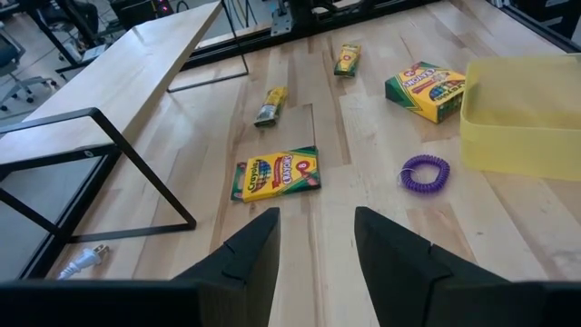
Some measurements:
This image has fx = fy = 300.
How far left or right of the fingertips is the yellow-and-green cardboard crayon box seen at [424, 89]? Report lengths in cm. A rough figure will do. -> 16 cm right.
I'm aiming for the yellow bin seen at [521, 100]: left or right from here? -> Right.
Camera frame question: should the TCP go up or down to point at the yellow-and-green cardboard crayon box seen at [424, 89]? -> Up.
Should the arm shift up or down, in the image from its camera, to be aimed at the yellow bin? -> Up.
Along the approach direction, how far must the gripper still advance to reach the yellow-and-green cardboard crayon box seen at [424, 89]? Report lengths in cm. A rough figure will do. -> 31 cm.
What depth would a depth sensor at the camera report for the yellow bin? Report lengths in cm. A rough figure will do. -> 35 cm.
